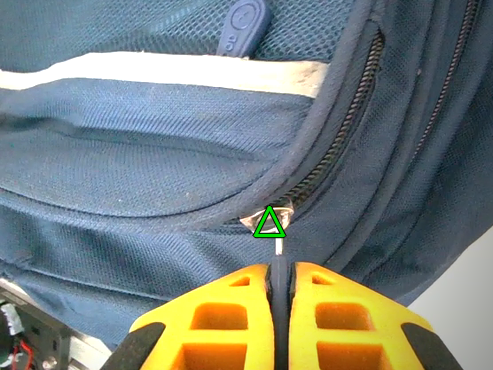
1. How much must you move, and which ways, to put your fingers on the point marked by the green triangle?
4 millimeters left / 14 millimeters up / 7 millimeters forward
